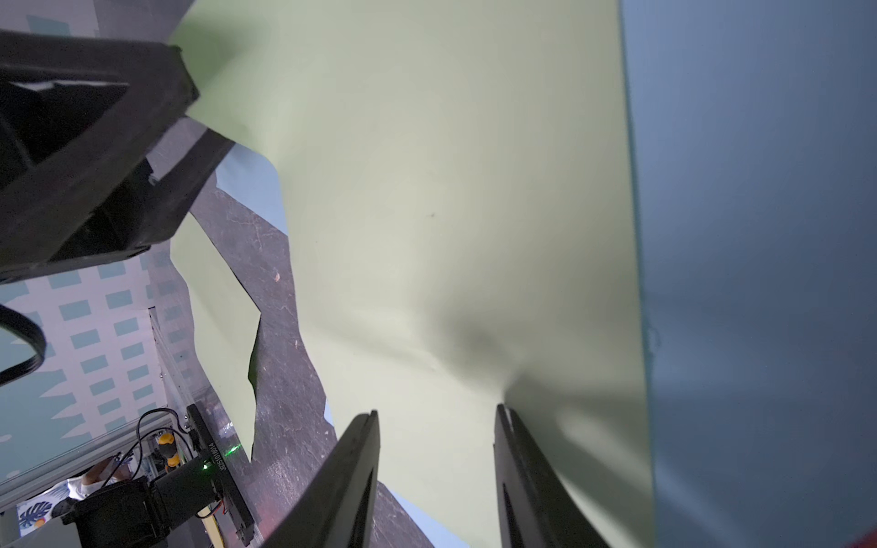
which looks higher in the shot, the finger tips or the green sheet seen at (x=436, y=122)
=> The green sheet seen at (x=436, y=122)
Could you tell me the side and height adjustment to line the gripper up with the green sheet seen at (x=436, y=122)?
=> 0.1 centimeters to the right, then 8.3 centimeters up
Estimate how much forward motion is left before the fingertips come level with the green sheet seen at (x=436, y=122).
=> Approx. 2.9 centimeters
